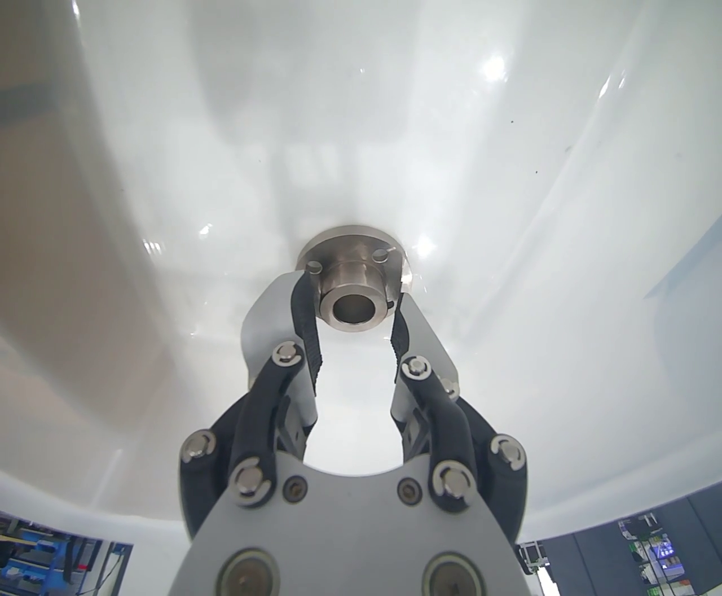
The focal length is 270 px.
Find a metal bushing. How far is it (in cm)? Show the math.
Pixel: (359, 272)
Endpoints: (337, 228), (378, 324)
Size in pixels = sqrt((378 - 337)^2 + (324 - 228)^2) = 104 px
Actual size: about 4.9 cm
Depth = focal length * actual size / size in pixels = 270 * 4.9 / 104 = 12.7 cm
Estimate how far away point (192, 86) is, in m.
0.082
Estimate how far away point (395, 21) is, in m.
0.073
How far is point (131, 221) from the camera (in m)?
0.110
